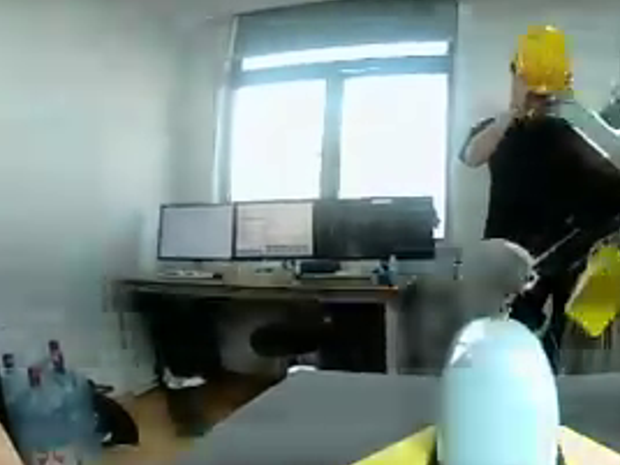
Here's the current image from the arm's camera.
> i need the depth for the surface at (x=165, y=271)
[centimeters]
298.9 centimeters
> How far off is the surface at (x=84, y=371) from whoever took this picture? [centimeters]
246.2 centimeters
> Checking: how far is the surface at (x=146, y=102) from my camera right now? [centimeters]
292.8 centimeters
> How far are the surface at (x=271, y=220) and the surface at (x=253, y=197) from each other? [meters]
0.541 meters
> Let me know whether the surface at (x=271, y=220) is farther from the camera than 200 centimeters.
Yes
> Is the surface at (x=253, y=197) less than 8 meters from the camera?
Yes
